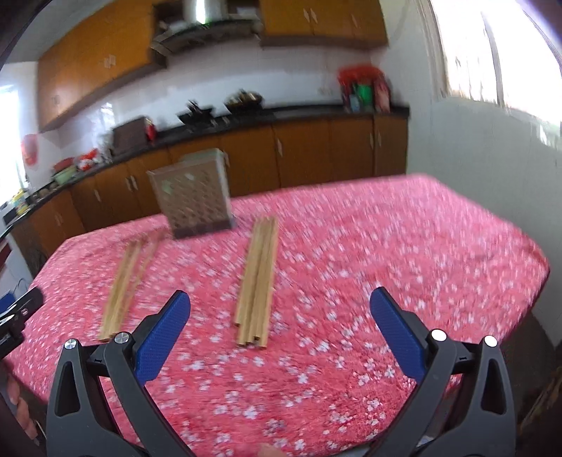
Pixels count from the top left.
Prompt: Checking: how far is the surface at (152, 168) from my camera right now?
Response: Looks like 138.5 cm.

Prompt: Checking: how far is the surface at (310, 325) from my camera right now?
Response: Looks like 22.0 cm.

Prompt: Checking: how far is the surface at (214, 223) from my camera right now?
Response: Looks like 40.7 cm.

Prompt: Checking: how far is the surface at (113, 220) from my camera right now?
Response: Looks like 150.7 cm.

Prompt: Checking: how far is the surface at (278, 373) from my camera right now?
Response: Looks like 17.6 cm.

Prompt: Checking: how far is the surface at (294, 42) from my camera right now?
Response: Looks like 141.8 cm.

